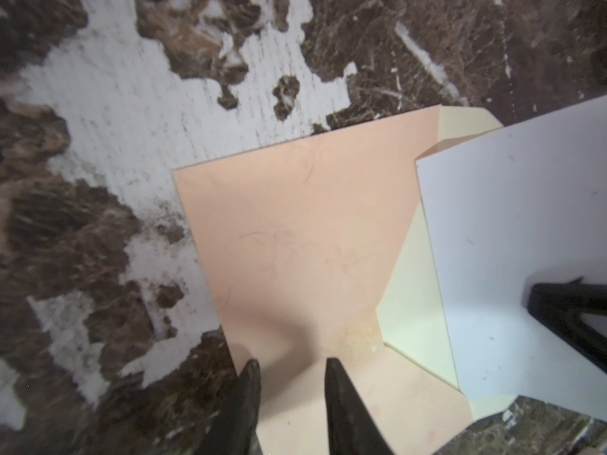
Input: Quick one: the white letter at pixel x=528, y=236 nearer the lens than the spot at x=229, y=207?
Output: No
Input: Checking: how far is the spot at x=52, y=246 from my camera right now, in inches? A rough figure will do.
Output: 3
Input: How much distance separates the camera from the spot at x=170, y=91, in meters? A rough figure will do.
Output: 0.08
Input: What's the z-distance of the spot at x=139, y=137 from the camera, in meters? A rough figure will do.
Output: 0.07
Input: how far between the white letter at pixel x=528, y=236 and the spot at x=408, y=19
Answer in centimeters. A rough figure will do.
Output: 10
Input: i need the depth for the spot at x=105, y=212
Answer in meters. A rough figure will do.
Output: 0.07
